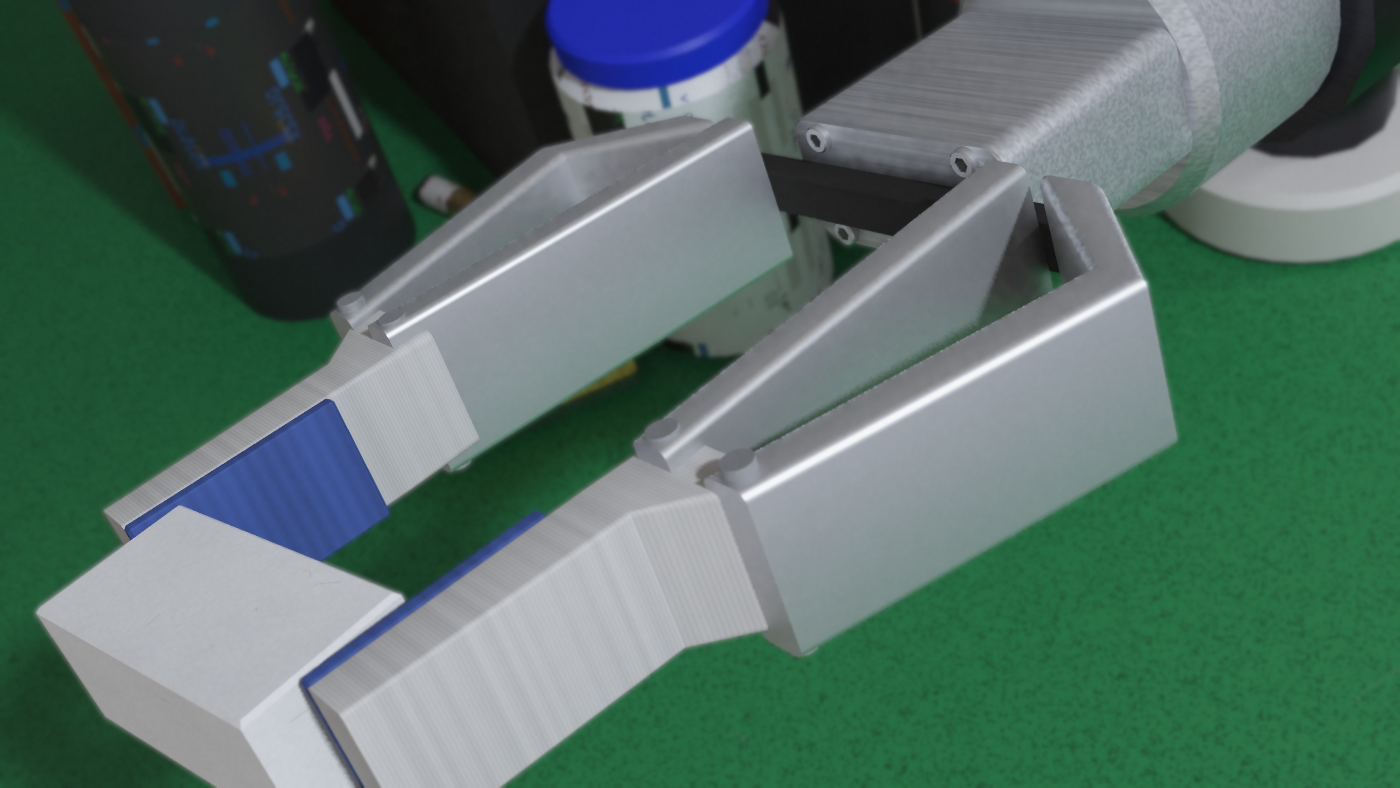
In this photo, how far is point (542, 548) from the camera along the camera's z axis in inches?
7.62

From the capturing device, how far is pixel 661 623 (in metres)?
0.20

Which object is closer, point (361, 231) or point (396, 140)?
point (361, 231)

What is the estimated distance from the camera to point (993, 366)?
0.638ft

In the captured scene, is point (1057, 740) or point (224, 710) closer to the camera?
point (224, 710)

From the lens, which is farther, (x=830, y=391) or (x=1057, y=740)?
(x=1057, y=740)

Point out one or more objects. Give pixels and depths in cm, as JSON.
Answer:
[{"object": "block", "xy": [216, 648], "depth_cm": 19.8}]

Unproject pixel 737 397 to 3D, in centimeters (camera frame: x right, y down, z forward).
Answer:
(0.5, 0.0, 20.4)

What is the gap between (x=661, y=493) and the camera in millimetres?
196

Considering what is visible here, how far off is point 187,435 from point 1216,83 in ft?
1.74

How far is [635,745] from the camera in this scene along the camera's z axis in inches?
21.48

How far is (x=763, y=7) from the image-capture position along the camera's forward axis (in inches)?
22.39

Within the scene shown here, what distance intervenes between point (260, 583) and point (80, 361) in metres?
0.58

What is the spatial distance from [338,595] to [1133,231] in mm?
516

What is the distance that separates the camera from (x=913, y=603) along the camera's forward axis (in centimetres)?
56.0

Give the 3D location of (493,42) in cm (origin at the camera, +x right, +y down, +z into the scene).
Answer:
(-8.1, -13.7, 63.3)

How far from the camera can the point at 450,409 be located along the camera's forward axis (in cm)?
26.1

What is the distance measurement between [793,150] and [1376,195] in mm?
216
